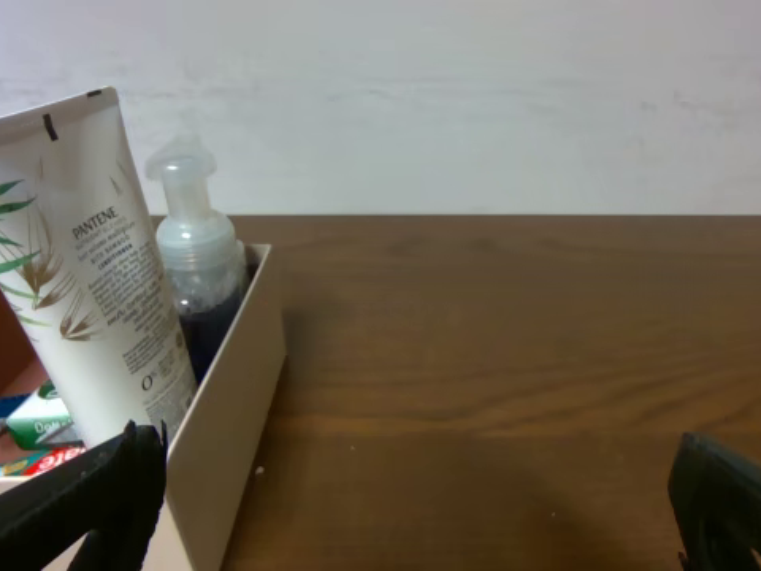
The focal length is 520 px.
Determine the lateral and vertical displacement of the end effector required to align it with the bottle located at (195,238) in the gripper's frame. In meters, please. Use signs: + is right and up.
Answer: (-0.120, -0.022)
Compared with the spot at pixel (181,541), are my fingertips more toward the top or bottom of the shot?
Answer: top
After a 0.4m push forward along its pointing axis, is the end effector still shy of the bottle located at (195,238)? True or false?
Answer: false
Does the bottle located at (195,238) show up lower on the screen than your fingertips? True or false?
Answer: false
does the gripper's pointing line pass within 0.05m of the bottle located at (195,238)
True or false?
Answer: false
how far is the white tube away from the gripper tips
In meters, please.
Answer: 0.154
